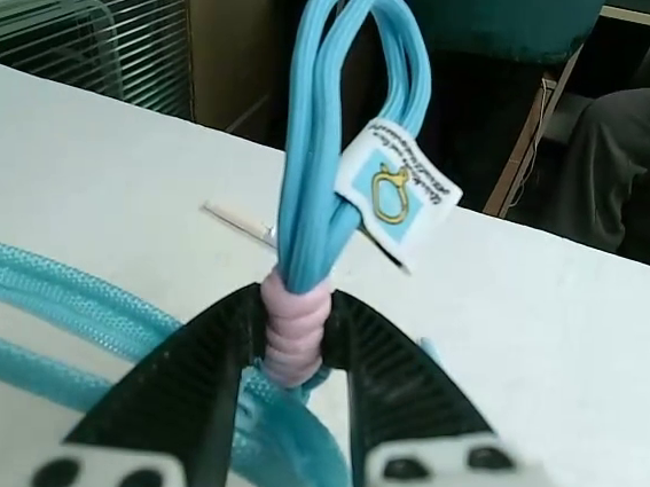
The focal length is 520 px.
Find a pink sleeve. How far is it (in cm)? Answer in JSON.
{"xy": [292, 336], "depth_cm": 13.0}
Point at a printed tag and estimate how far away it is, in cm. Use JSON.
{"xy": [398, 187], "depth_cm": 13.8}
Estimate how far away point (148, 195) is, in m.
0.424
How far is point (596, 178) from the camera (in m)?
1.328
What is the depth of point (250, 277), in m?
0.375
